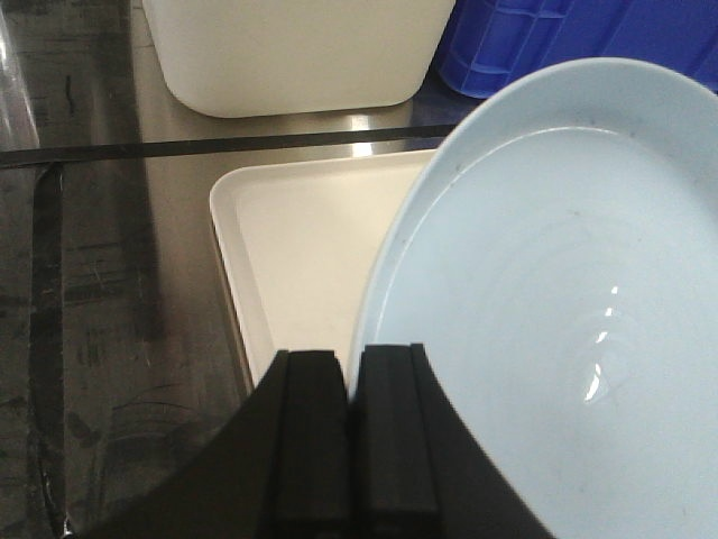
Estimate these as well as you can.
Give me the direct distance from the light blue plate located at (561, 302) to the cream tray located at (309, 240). 23.3 centimetres
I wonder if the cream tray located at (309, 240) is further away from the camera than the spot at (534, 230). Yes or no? yes
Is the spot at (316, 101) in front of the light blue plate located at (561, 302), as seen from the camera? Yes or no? no
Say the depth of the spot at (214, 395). 30.4 centimetres
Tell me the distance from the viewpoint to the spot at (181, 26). 37.5 centimetres
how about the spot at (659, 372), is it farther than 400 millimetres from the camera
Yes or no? no
